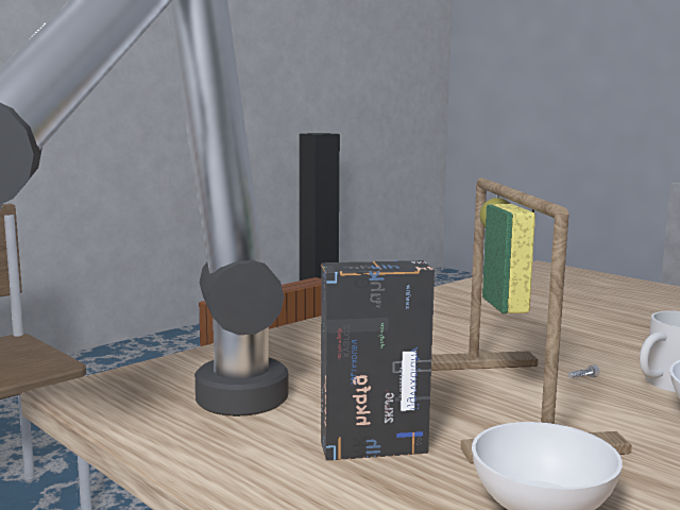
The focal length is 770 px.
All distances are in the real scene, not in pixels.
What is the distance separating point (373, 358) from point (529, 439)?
157mm

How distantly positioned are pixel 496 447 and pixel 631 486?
12.3 centimetres

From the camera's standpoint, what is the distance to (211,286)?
780 millimetres

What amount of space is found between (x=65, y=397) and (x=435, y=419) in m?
0.406

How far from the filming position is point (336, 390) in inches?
27.55

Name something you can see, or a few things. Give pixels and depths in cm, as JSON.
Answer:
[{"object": "box", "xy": [375, 358], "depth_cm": 69.9}, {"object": "mug", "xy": [676, 343], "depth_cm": 87.0}, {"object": "sponge", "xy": [508, 257], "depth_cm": 75.4}, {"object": "bowl", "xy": [545, 465], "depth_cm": 67.1}]

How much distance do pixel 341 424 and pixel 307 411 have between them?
0.123m

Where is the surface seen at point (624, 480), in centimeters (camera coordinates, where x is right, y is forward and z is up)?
(25.3, 67.5, -20.1)

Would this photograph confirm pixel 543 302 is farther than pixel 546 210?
Yes

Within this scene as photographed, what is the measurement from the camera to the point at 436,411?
2.703 feet

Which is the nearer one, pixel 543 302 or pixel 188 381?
pixel 188 381

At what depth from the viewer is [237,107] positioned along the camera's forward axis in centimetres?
77.3

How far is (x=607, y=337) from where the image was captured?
1082 millimetres

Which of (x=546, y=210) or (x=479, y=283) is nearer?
(x=546, y=210)

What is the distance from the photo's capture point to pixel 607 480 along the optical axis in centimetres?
57.8

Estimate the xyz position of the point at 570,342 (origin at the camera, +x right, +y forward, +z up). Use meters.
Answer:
(0.320, 1.058, -0.122)

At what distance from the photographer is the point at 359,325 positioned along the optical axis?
0.690 metres

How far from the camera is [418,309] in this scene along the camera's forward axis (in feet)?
2.282
